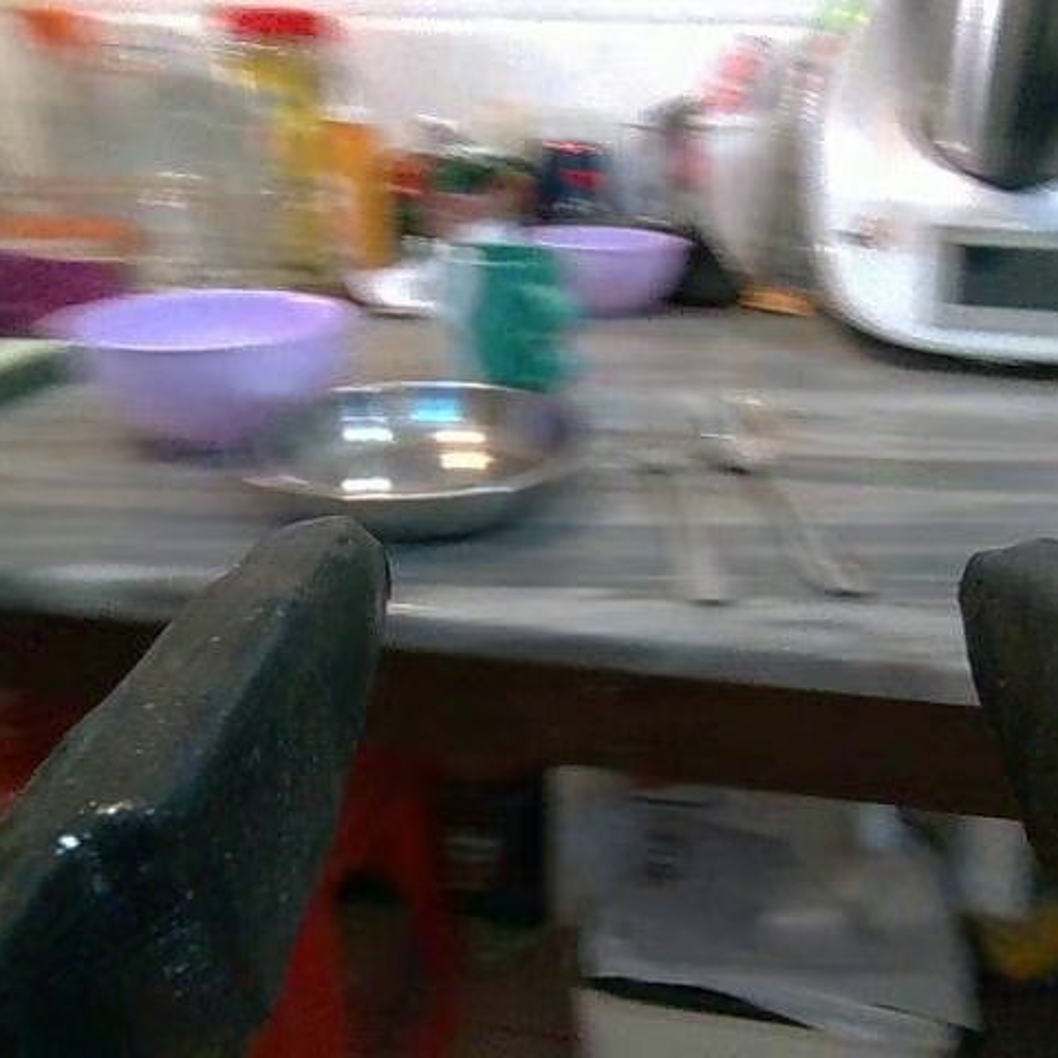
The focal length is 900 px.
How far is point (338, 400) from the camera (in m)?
0.470
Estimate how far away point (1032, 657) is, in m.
0.086
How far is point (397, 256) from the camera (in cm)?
85.9
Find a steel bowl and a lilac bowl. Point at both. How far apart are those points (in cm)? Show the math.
Steel bowl: pixel (428, 461), depth ≈ 44.8 cm
Lilac bowl: pixel (618, 270), depth ≈ 78.3 cm
Offset across the image ≈ 21.6 cm
Depth offset = 78.3 − 44.8 = 33.5 cm
Total distance = √(offset across the image² + depth offset²) = √(21.6² + 33.5²) = 39.9 cm
